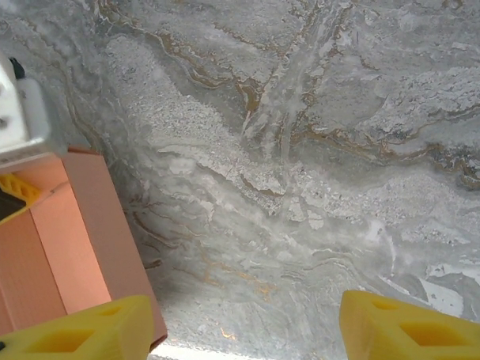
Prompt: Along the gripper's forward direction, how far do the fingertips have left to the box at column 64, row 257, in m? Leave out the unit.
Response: 0.132

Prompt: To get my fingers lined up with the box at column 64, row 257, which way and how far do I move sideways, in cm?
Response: left by 14.4

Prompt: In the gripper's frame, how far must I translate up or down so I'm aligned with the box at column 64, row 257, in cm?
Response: down by 8.3

